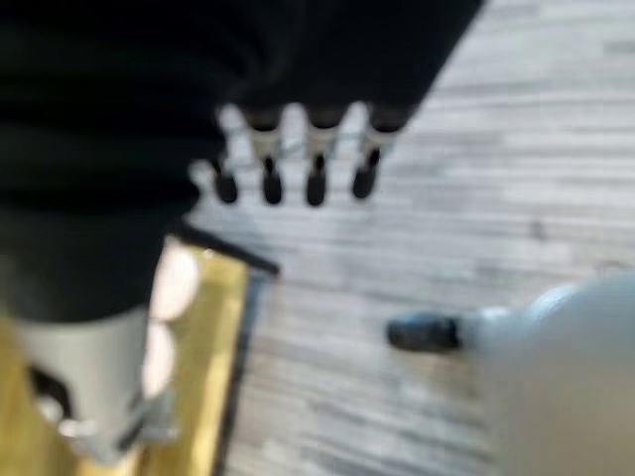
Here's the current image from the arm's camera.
**What's the camera's distance to the spot at pixel (446, 215)? Use mm. No need to be exact. Answer in JSON.**
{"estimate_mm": 554}

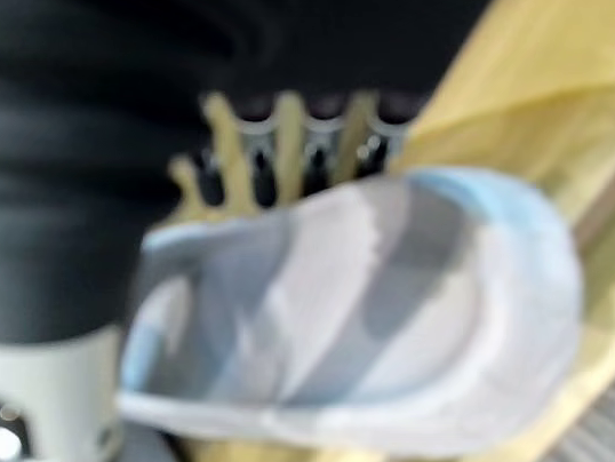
**What's the camera's distance to the spot at pixel (98, 317)? Use mm. No need to be exact. Answer in JSON.**
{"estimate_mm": 89}

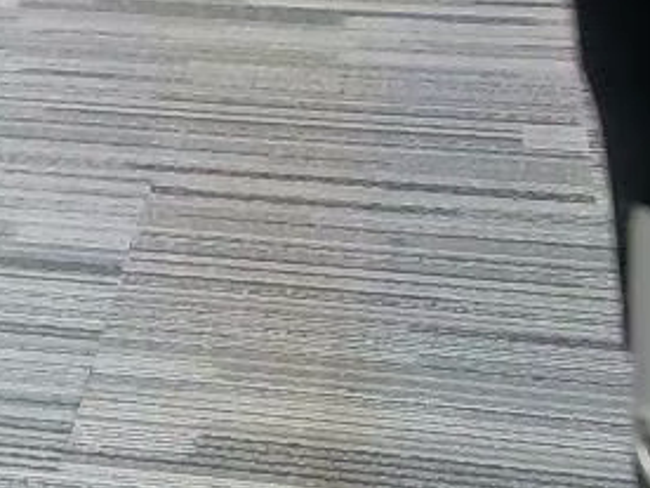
**What's the camera's distance to the spot at pixel (48, 57)? Use mm. No need to be exact. Answer in JSON.**
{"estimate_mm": 898}

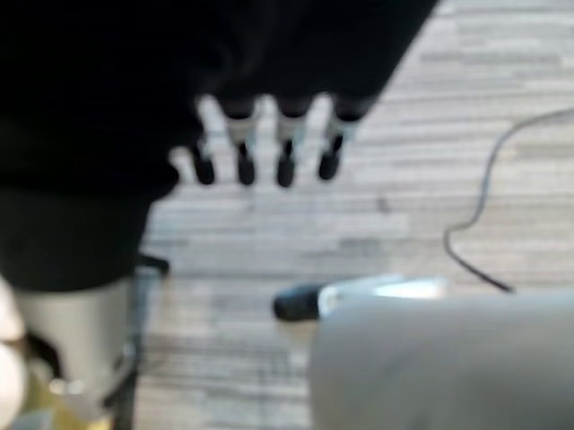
**What's the camera's distance to the spot at pixel (78, 331)? Use mm. No need to be exact. Answer in JSON.**
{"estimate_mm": 103}

